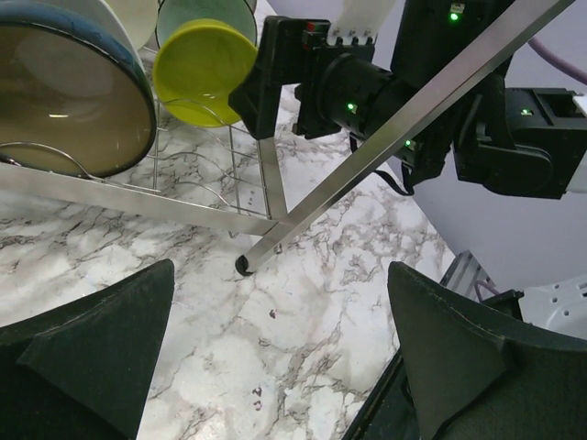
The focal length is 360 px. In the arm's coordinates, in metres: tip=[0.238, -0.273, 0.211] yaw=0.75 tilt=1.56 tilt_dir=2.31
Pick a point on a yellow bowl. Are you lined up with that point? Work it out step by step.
Yellow bowl: at (206, 59)
Spot straight below the gripper: (138, 381)
Gap right in the picture ~ -0.039 m, after correcting for the viewing angle (in raw pixels, the point is right of the landing spot)
Gap up in the picture ~ 0.293 m
Picture right, in the arm's axes = (cos(yaw), sin(yaw)) = (cos(0.75), sin(0.75)) = (0.732, 0.682)
Picture up, in the arm's axes = (-sin(yaw), cos(yaw)) = (-0.682, 0.732)
Move = gap right * picture right + gap up * picture up = -0.039 * (0.732, 0.682) + 0.293 * (-0.682, 0.732) = (-0.228, 0.188) m
Goal = tip + move = (0.238, -0.273) + (-0.228, 0.188) = (0.010, -0.085) m
Length of the move = sqrt((-0.228)**2 + 0.188**2) = 0.296 m
Lined up (within 0.02 m)? 0.296 >= 0.02, so no
